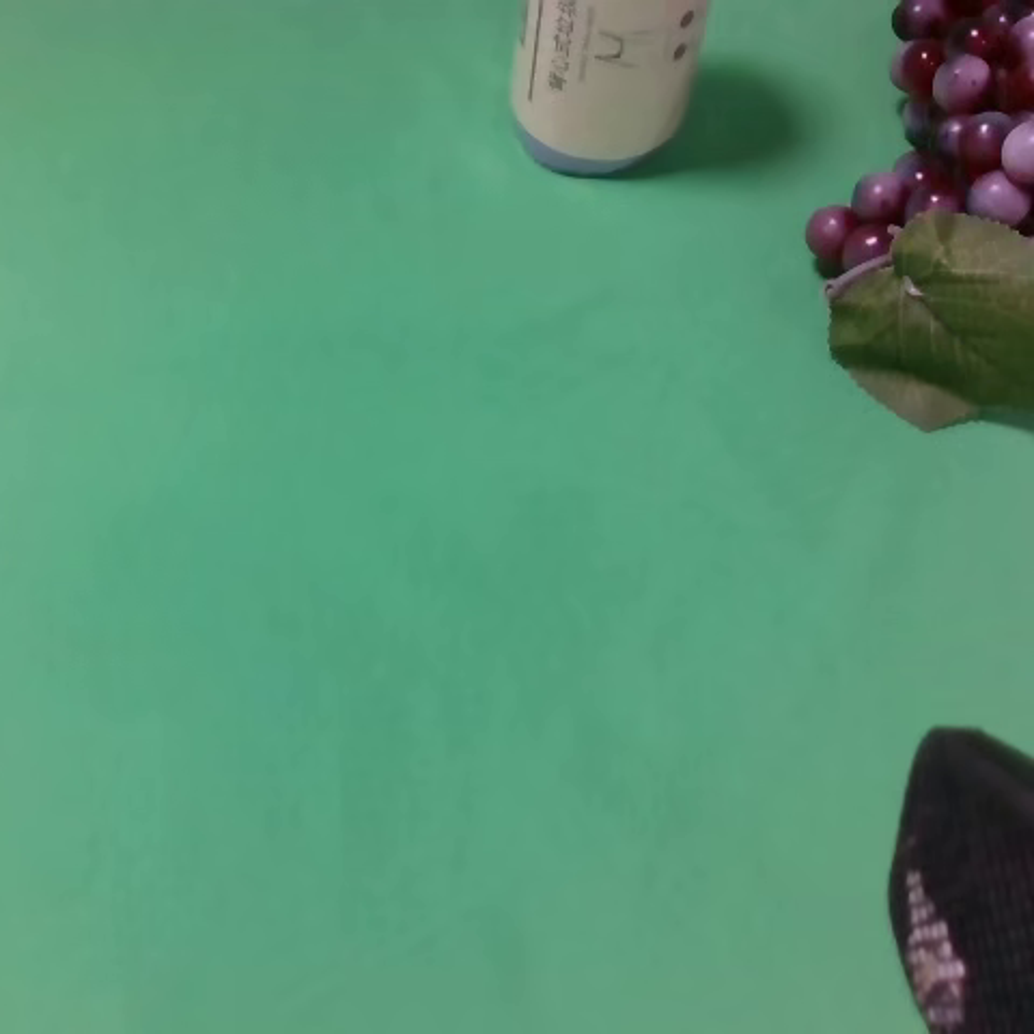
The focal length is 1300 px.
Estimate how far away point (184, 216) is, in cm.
45.4
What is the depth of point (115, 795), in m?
0.344
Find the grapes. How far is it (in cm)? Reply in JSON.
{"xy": [948, 203], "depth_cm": 39.0}
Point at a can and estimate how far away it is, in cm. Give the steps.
Pixel: (604, 76)
Opposite edges: (511, 87), (690, 87)
Span in the image = 690 − 511 = 179 px
True span ≈ 5.9 cm
Distance = focal length × true span ÷ span in the image = 1300 × 5.9 ÷ 179 = 42.8 cm
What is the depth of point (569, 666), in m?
0.363
